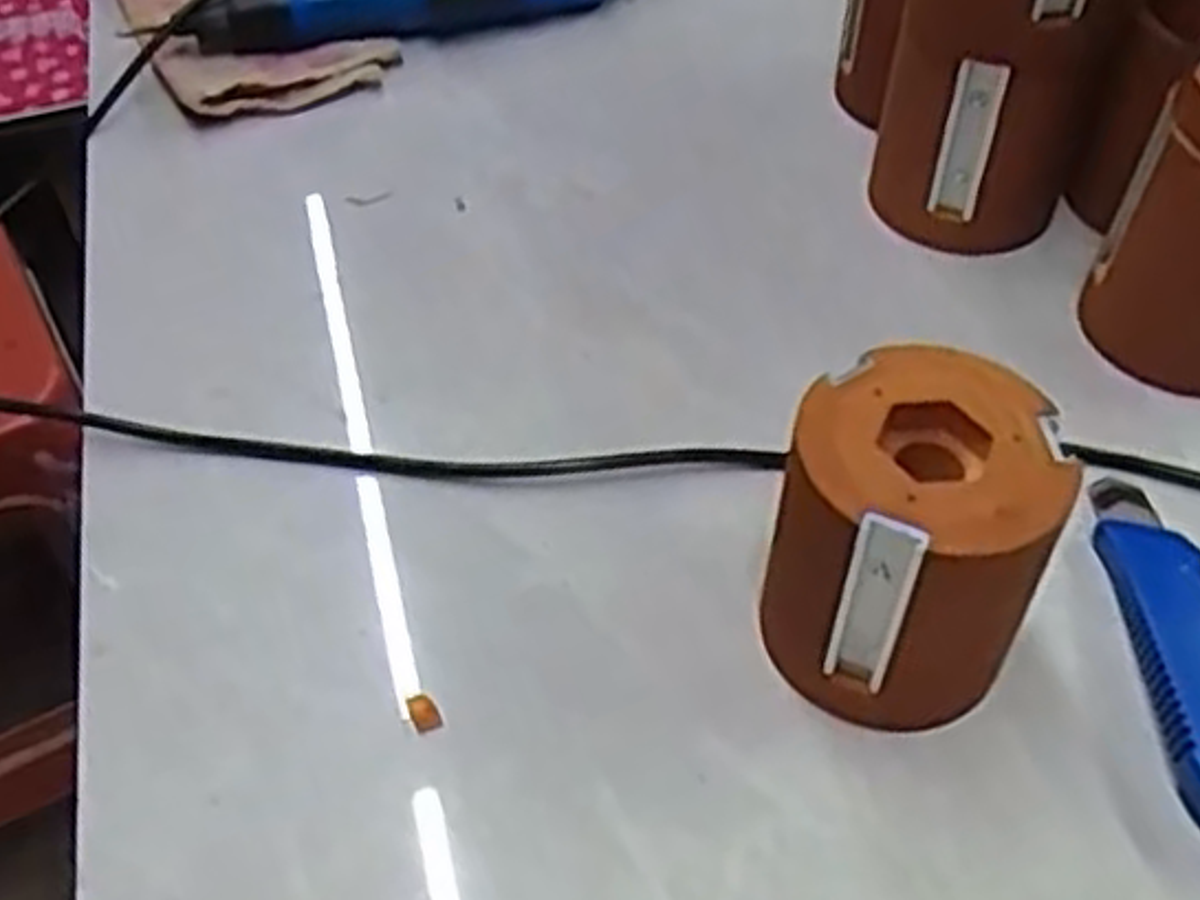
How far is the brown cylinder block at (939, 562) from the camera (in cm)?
43.3
